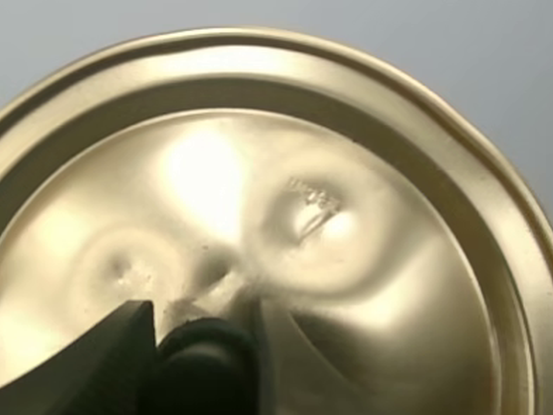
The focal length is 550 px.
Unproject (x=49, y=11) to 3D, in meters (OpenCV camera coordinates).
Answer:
(-0.153, -0.133, 0.361)

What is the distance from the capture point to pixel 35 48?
36.5cm

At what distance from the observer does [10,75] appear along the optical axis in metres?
0.37

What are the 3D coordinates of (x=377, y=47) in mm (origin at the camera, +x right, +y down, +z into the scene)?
(69, -110, 374)

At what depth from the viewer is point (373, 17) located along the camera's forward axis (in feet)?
1.23

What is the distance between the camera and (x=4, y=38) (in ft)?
1.19

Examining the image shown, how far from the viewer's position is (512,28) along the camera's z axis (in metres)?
0.38

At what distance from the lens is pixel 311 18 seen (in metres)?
0.38

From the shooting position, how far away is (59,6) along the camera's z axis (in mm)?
361

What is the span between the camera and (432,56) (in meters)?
0.38

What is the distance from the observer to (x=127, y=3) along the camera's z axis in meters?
0.36

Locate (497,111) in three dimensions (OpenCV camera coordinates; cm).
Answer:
(15.8, -6.9, 39.2)
